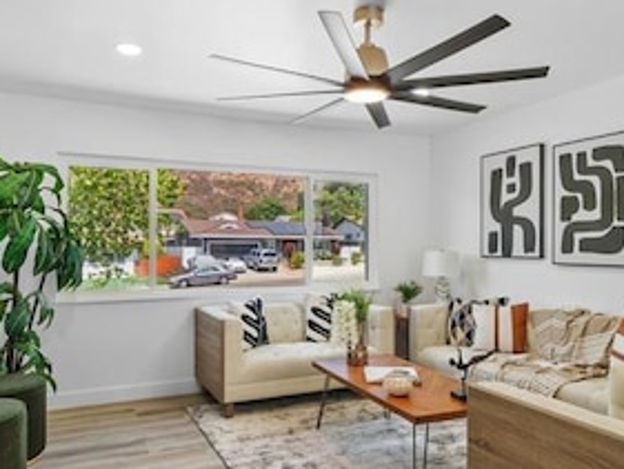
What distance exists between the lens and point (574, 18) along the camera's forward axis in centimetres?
296

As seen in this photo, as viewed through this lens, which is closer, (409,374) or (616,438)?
(616,438)

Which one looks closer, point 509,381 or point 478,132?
point 509,381

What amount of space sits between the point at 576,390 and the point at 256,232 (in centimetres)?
298

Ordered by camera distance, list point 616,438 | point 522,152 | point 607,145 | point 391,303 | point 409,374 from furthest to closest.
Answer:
point 391,303
point 522,152
point 607,145
point 409,374
point 616,438

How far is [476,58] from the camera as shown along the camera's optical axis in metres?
3.51

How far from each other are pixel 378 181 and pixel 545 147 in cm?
167

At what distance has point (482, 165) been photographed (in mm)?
5135

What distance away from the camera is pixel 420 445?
3366mm

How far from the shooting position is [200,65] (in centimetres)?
350

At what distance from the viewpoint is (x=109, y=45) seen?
3150 millimetres

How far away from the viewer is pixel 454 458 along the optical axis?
3.16 meters

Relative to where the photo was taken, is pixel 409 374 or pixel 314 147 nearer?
pixel 409 374

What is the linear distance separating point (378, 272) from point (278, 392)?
1.99m

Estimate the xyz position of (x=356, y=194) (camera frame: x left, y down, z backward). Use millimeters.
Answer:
(-449, -403, -5574)

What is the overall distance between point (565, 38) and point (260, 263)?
3073 millimetres

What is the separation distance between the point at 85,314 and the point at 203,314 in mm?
960

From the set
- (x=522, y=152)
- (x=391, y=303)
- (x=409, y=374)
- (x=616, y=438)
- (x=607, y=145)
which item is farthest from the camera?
(x=391, y=303)

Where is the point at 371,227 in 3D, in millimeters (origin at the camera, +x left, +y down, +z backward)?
(-617, -49, -5594)

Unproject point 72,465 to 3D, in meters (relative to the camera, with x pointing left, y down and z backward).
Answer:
(1.45, 1.40, -3.01)

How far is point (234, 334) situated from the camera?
12.8 feet

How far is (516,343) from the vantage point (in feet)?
13.9

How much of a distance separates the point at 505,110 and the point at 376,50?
2723 millimetres
